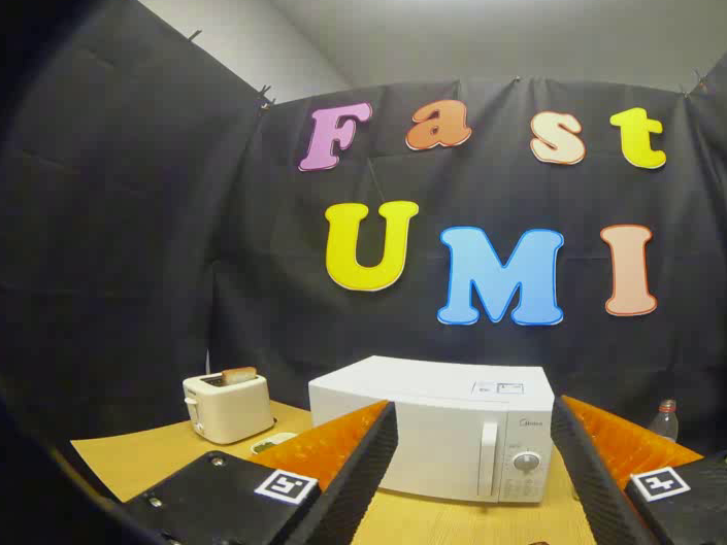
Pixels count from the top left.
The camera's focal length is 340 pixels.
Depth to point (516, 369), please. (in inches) That's 24 inches.
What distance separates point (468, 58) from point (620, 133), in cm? Around 179 centimetres, point to point.
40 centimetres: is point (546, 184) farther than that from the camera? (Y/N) Y
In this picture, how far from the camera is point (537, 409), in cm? Around 38 centimetres.
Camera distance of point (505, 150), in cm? I'd estimate 92 centimetres.
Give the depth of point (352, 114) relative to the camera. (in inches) Roughly 47 inches.
